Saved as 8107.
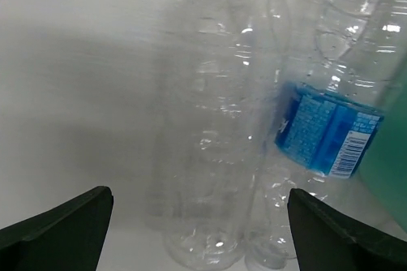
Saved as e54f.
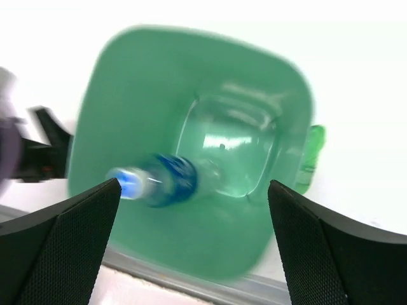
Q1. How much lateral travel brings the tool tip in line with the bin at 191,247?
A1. 0.6cm to the left

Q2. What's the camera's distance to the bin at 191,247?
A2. 25.8cm

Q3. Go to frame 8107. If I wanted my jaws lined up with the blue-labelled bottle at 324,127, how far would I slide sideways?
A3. 7.5cm to the right

